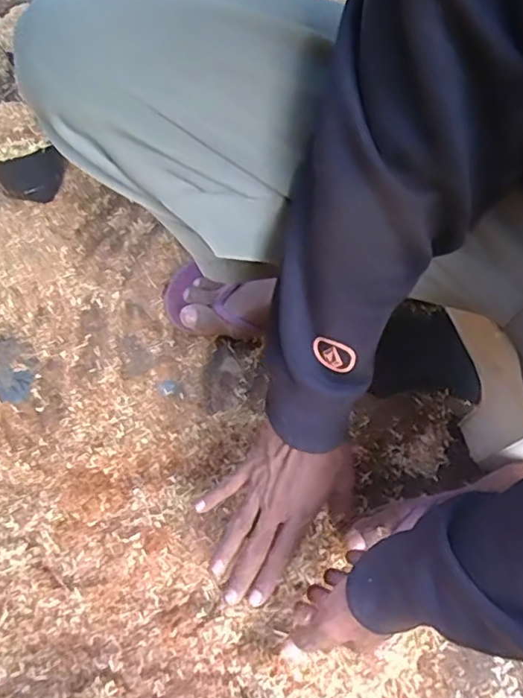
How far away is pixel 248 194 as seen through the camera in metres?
0.383

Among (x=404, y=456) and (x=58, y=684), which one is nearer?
(x=58, y=684)

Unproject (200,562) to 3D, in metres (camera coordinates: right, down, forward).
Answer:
(-0.063, 0.217, 0.614)

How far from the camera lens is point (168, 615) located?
23.32 inches

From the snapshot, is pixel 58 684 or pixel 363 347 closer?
pixel 363 347

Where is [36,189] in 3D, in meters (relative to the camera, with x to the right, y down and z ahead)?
(-0.297, -0.211, 0.748)

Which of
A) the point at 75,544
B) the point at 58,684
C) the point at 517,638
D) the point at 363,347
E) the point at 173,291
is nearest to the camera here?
the point at 517,638

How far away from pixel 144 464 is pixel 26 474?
0.135 metres

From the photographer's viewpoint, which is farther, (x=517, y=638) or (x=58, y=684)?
(x=58, y=684)

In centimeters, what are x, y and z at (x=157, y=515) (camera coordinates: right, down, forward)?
(-11.3, 17.8, 64.2)

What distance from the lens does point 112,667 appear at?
55.4 cm

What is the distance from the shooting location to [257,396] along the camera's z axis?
697 mm

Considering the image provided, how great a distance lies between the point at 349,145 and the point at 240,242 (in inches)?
4.90

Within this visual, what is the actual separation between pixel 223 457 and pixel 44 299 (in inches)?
11.92

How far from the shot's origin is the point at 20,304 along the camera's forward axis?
73.1 centimetres

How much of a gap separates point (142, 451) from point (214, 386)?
0.365 ft

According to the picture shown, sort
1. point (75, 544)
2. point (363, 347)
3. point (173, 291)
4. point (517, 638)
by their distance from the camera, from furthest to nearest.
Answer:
point (173, 291) → point (75, 544) → point (363, 347) → point (517, 638)

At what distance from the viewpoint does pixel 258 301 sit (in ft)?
2.217

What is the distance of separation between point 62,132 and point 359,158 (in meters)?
0.180

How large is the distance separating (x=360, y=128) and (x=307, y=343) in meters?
0.174

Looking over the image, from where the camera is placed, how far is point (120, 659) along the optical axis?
56.2 cm

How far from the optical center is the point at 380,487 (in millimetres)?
682

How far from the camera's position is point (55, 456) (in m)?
0.676
